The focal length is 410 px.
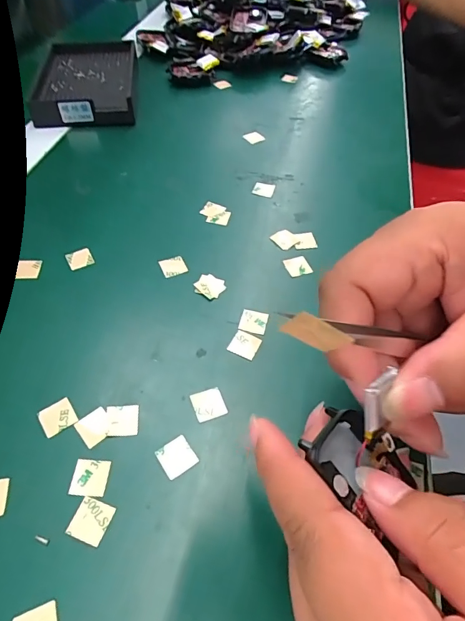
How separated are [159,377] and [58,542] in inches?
3.25

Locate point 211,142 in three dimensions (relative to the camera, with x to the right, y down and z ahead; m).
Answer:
(-0.018, -0.148, 0.356)

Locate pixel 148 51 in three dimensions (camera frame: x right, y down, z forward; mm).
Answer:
(-95, -294, 453)

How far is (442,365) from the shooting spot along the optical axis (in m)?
0.135

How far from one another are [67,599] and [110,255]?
0.606ft

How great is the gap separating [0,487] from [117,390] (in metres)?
0.064

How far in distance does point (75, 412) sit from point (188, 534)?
0.079 metres

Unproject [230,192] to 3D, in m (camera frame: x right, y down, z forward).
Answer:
(-0.002, -0.091, 0.312)

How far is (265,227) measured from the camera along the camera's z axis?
290 mm

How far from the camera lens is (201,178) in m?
0.323

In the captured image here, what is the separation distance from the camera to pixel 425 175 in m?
0.897

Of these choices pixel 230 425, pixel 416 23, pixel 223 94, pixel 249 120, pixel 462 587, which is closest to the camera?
pixel 462 587

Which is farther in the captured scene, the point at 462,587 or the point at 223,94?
the point at 223,94

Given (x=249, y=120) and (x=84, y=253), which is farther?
(x=249, y=120)

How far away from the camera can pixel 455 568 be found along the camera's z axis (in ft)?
0.369

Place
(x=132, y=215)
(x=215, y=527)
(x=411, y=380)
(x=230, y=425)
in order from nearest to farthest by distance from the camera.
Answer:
(x=411, y=380) < (x=215, y=527) < (x=230, y=425) < (x=132, y=215)

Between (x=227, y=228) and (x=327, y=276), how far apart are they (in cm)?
14.8

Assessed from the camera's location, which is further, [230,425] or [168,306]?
[168,306]

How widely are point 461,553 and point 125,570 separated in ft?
0.398

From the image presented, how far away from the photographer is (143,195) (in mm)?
309

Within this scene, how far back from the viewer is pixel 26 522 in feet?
0.562

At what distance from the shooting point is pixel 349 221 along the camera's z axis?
0.984 ft

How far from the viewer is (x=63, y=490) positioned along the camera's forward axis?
0.179 m
